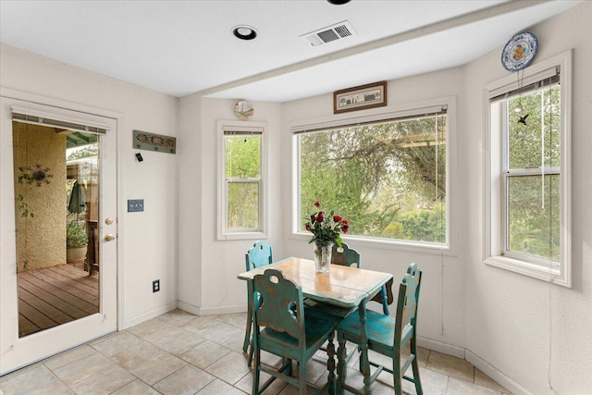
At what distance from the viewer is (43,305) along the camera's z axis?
241 centimetres

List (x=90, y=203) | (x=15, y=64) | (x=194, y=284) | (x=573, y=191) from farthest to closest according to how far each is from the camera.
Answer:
1. (x=194, y=284)
2. (x=90, y=203)
3. (x=15, y=64)
4. (x=573, y=191)

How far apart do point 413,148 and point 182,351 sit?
9.55ft

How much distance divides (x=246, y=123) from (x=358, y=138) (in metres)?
1.34

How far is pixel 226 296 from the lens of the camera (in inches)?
130

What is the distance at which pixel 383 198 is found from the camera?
9.77 ft

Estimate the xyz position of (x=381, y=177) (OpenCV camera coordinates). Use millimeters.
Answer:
(918, -218, 2984)

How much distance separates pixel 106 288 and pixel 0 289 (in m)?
0.79

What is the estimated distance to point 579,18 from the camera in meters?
1.65

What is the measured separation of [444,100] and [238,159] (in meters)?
2.27

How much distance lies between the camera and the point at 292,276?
87.4 inches

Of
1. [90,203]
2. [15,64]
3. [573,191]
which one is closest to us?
[573,191]

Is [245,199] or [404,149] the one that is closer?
[404,149]

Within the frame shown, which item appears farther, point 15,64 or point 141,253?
point 141,253

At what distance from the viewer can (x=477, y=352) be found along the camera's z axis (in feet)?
7.54

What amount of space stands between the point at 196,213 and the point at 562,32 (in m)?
3.46

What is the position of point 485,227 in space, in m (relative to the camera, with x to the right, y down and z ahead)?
(1.52, 0.24, 2.23)

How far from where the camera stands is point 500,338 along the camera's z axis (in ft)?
6.91

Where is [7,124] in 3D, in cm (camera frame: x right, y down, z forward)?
(-227, -58, 219)

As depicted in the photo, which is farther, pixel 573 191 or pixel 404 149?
pixel 404 149

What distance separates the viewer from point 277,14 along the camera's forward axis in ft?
5.93

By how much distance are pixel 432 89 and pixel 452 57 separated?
319 millimetres

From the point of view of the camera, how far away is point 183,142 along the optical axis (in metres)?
3.41
